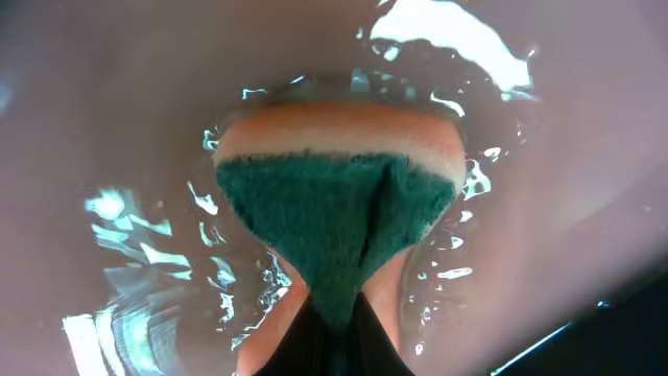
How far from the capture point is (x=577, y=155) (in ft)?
0.295

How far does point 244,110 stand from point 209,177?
0.78 inches

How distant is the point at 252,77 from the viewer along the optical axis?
7.5 centimetres

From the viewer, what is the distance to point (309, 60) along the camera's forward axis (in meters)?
0.075

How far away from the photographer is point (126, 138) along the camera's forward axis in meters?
0.080

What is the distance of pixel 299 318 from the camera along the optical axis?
76 millimetres

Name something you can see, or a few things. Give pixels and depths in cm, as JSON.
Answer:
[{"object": "sponge", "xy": [339, 213], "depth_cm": 7.4}]

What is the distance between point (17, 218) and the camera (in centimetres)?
8.8

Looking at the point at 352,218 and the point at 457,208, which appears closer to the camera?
the point at 352,218

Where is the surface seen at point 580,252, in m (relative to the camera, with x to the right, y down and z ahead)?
(0.076, 0.020, 0.104)

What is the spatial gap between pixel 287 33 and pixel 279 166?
0.028 meters

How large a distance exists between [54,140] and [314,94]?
6.3 cm

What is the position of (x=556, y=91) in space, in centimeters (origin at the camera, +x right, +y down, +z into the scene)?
(5.4, -2.4, 8.2)

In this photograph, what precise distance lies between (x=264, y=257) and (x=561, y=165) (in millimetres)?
86

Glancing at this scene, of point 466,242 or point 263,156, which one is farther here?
point 466,242

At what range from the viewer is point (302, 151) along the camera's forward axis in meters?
0.075

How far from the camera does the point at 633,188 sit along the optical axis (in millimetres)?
95

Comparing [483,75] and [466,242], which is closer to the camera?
[483,75]
